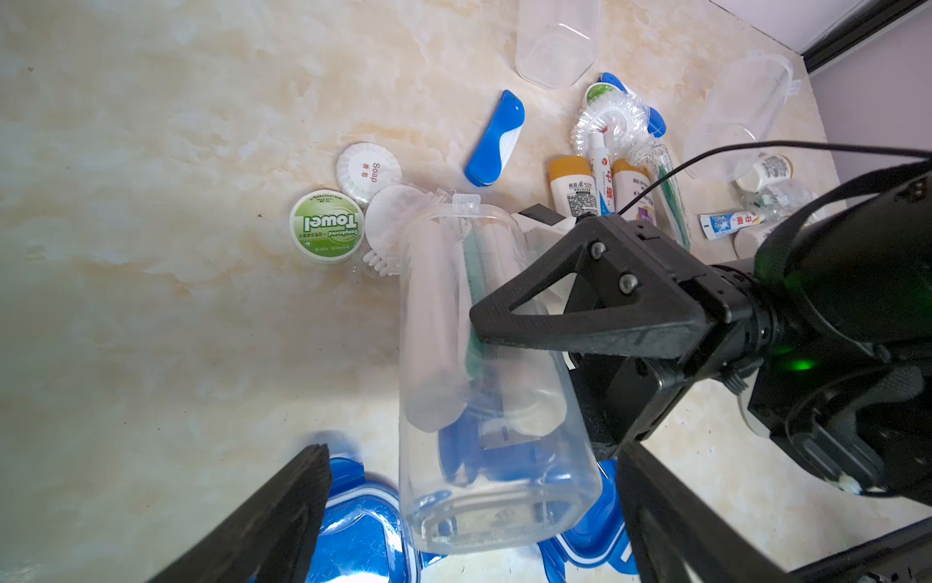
Judging by the image, how wide do you think the round soap is in mm?
46
Where along the depth axis is the blue lids, counting from the camera in mm?
189
How much distance separates the camera from the counter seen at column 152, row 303 in mm?
179
Tell me the distance between the round soap seen at column 368, row 171 and the counter. Use mm.
145
